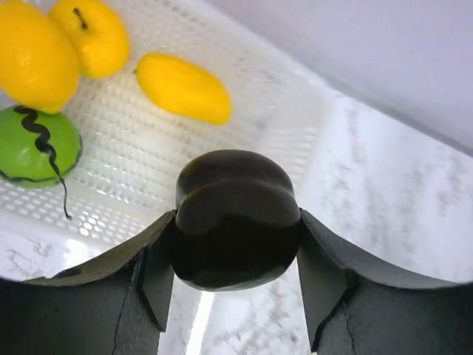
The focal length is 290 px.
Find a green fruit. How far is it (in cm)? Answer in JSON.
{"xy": [40, 143], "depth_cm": 25.1}
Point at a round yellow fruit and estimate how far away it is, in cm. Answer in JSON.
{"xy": [38, 57], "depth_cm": 22.2}
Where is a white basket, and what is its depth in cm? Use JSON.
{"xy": [138, 146], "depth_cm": 35.8}
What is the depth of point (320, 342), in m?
0.103
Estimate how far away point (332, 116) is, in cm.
45.8
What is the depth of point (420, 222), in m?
0.529
